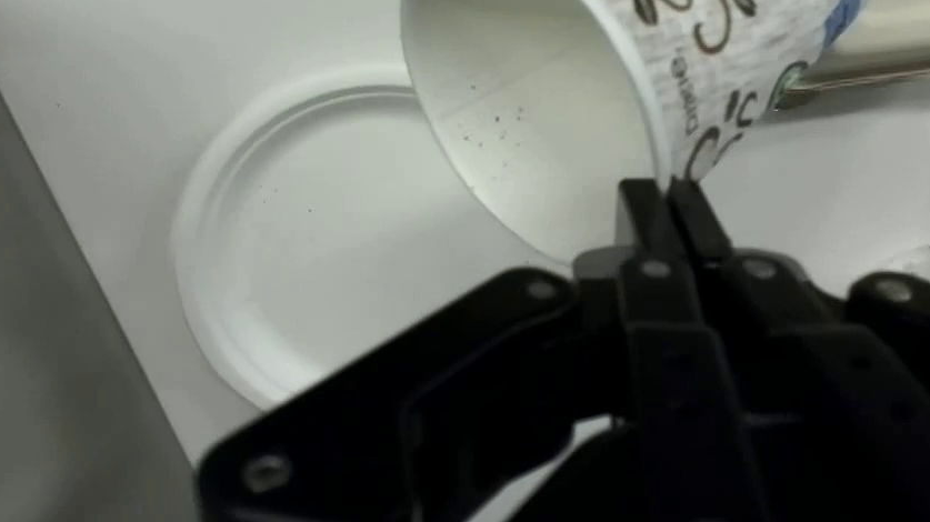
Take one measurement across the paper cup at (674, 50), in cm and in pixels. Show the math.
Physical size ≈ 12.1 cm
Edge pixels: (426, 114), (865, 2)
Apparent size = √((865 - 426)² + (114 - 2)²) = 453 px
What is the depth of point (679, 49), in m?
0.160
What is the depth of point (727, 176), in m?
0.471
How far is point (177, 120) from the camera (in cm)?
42.8
